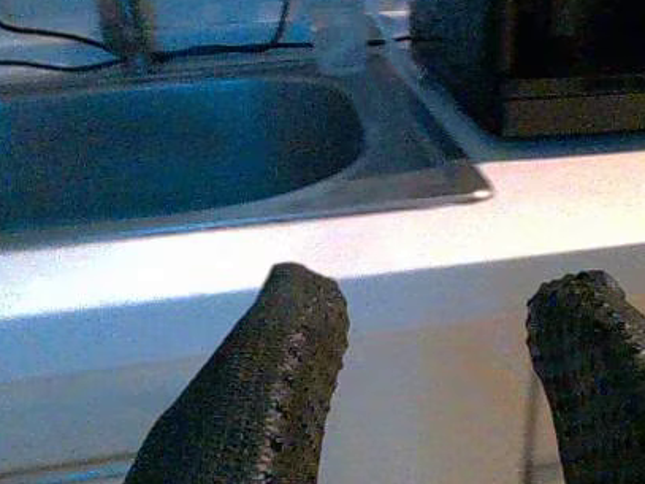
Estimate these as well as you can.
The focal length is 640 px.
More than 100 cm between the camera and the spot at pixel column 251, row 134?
no

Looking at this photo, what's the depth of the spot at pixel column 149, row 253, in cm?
Relative to the camera, the spot at pixel column 149, row 253 sits at a depth of 34.2 cm.

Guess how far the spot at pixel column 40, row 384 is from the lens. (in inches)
The spot at pixel column 40, row 384 appears at a camera distance of 12.7 in.

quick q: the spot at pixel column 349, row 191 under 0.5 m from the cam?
yes

